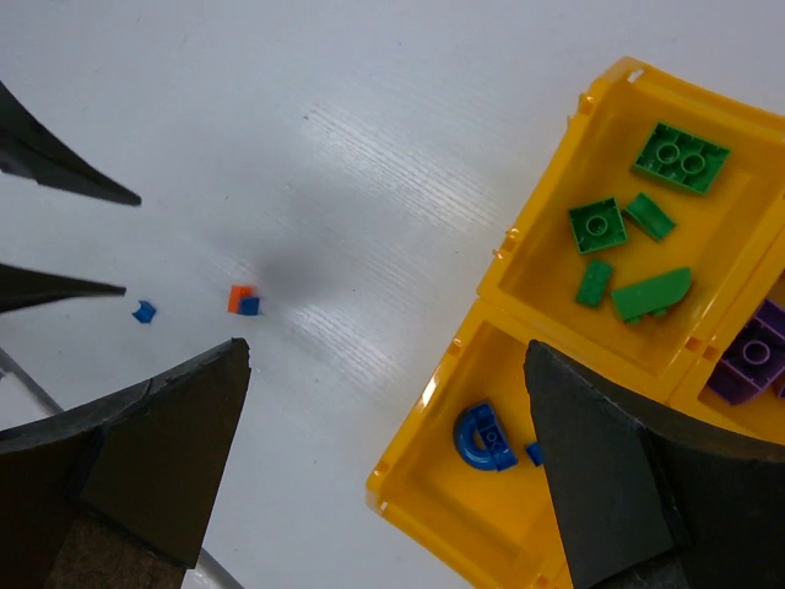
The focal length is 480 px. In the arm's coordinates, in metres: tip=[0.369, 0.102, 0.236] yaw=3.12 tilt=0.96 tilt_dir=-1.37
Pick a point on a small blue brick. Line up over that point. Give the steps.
Small blue brick: pixel (249, 303)
Going straight down, the gripper lands at: (469, 335)
Gap right in the image ≈ -0.204 m
Gap up in the image ≈ 0.023 m
Image right, in the arm's axes = (cos(yaw), sin(yaw)) = (cos(3.12), sin(3.12)) = (-1.000, 0.022)
Image up, in the arm's axes = (-sin(yaw), cos(yaw)) = (-0.022, -1.000)
Move = gap right × image right + gap up × image up = -0.204 × (-1.000, 0.022) + 0.023 × (-0.022, -1.000) = (0.203, -0.027) m
Goal = tip + move = (0.369, 0.102) + (0.203, -0.027) = (0.572, 0.075) m
Distance to move = √(0.203² + (-0.027)²) = 0.205 m
Lined up before the move (within 0.02 m)? 0.205 ≥ 0.02, so no
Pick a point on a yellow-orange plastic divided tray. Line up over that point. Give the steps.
Yellow-orange plastic divided tray: pixel (486, 522)
Going straight down, the gripper lands at: (469, 335)
Gap right in the image ≈ -0.002 m
Gap up in the image ≈ -0.141 m
Image right, in the arm's axes = (cos(yaw), sin(yaw)) = (cos(3.12), sin(3.12)) = (-1.000, 0.022)
Image up, in the arm's axes = (-sin(yaw), cos(yaw)) = (-0.022, -1.000)
Move = gap right × image right + gap up × image up = -0.002 × (-1.000, 0.022) + (-0.141) × (-0.022, -1.000) = (0.005, 0.141) m
Goal = tip + move = (0.369, 0.102) + (0.005, 0.141) = (0.374, 0.243) m
Distance to move = √(0.005² + 0.141²) = 0.141 m
Lined up before the move (within 0.02 m)? 0.141 ≥ 0.02, so no
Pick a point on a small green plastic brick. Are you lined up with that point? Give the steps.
Small green plastic brick: pixel (680, 158)
Going straight down, the gripper lands at: (469, 335)
Gap right in the image ≈ 0.129 m
Gap up in the image ≈ 0.113 m
Image right, in the arm's axes = (cos(yaw), sin(yaw)) = (cos(3.12), sin(3.12)) = (-1.000, 0.022)
Image up, in the arm's axes = (-sin(yaw), cos(yaw)) = (-0.022, -1.000)
Move = gap right × image right + gap up × image up = 0.129 × (-1.000, 0.022) + 0.113 × (-0.022, -1.000) = (-0.131, -0.110) m
Goal = tip + move = (0.369, 0.102) + (-0.131, -0.110) = (0.238, -0.008) m
Distance to move = √((-0.131)² + (-0.110)²) = 0.171 m
Lined up (within 0.02 m)? 0.171 ≥ 0.02, so no
